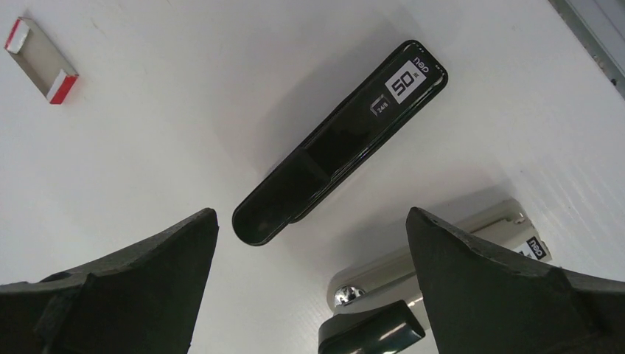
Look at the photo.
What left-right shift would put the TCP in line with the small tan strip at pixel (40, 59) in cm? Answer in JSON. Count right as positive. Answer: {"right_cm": -24.4}
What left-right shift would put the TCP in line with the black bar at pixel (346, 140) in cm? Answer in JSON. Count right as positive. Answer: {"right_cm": 1.9}
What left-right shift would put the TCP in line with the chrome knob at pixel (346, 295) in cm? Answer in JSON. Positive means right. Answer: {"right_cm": 2.5}
